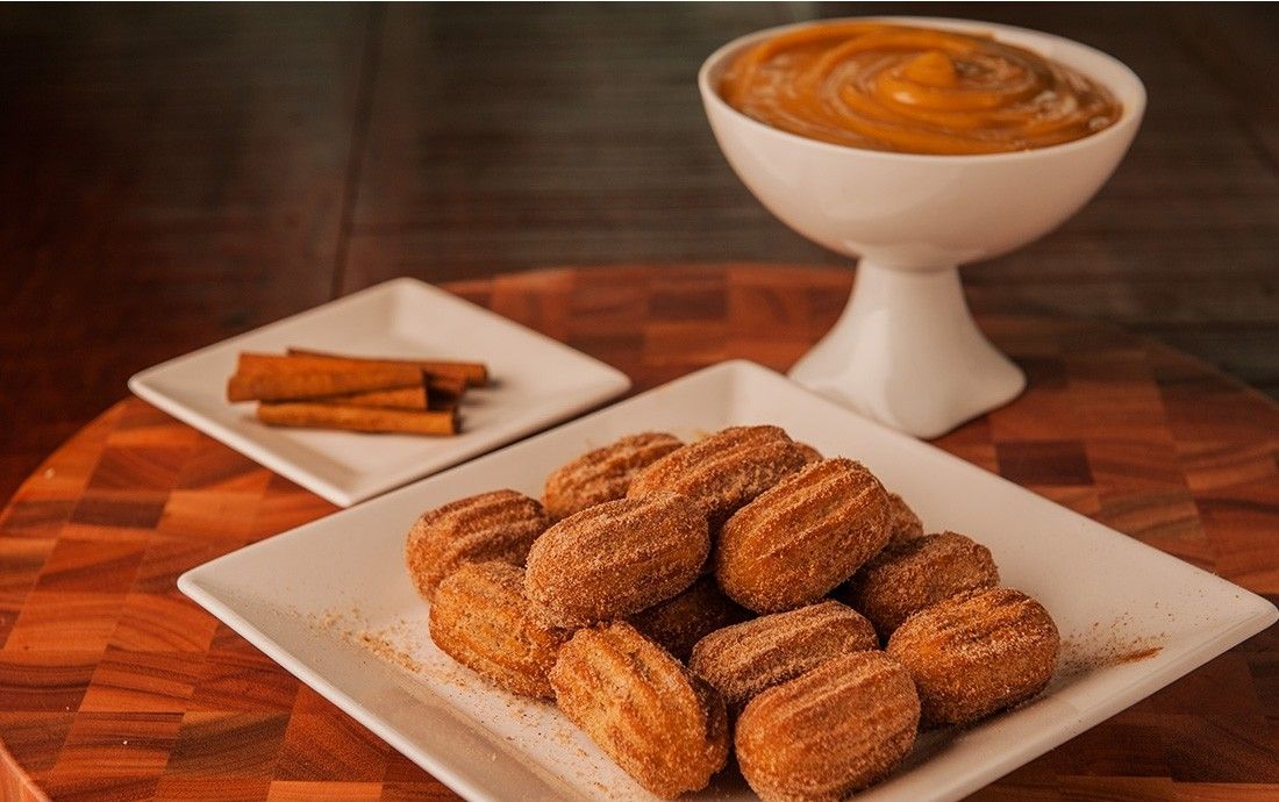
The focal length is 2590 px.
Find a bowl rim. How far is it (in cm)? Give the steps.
Location: (947, 23)
Edges: (698, 73), (1142, 104)
Size in the image = sqrt((1142 - 698)**2 + (104 - 73)**2) = 445 px
Actual size ~ 14.6 cm
Depth = focal length * actual size / size in the image = 2590 * 14.6 / 445 = 85.0 cm
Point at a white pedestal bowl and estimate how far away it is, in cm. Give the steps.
Location: (921, 236)
Edges: (809, 385), (1063, 40)
Size in the image = sqrt((1063 - 809)**2 + (385 - 40)**2) = 428 px
Actual size ~ 13.9 cm
Depth = focal length * actual size / size in the image = 2590 * 13.9 / 428 = 84.1 cm
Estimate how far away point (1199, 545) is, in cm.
78.7
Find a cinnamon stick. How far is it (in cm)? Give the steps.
Location: (357, 417)
Edges: (257, 412), (457, 424)
Size in the image = sqrt((457 - 257)**2 + (424 - 412)**2) = 200 px
Actual size ~ 6.6 cm
Depth = focal length * actual size / size in the image = 2590 * 6.6 / 200 = 85.5 cm
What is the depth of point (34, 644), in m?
0.74
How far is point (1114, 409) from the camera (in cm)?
87.1
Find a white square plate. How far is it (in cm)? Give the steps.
Location: (386, 333)
Edges: (137, 394), (624, 374)
Size in the image = sqrt((624 - 137)**2 + (394 - 374)**2) = 487 px
Actual size ~ 16.5 cm
Depth = focal length * actual size / size in the image = 2590 * 16.5 / 487 = 87.8 cm
